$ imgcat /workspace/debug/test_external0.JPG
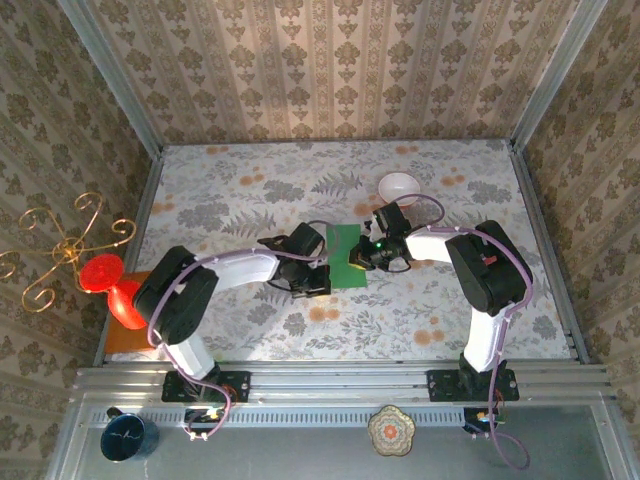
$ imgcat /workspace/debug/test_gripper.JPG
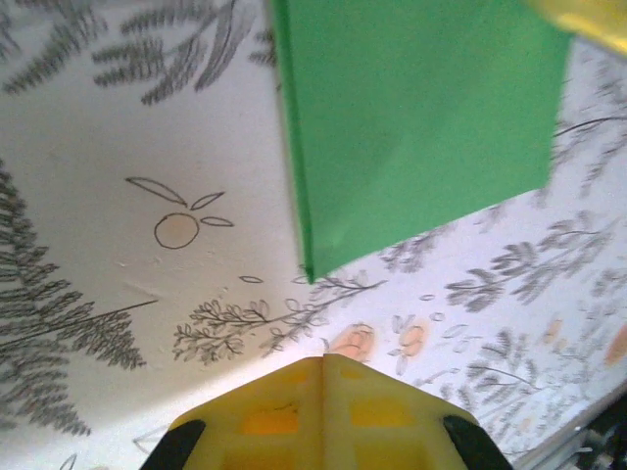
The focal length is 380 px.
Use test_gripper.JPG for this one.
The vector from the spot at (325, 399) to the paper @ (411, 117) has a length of 7 cm.
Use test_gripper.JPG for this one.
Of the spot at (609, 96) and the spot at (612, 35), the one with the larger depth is the spot at (609, 96).
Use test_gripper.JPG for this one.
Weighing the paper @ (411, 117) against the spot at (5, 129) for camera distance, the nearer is the spot at (5, 129).
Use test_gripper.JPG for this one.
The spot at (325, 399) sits 7 cm from the camera.
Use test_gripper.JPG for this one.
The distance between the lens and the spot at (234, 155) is 8 cm.
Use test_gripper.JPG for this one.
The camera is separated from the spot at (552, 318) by 18 cm.
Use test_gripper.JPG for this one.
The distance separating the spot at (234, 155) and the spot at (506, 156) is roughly 9 cm.
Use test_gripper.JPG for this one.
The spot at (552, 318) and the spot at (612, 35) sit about 13 cm from each other.
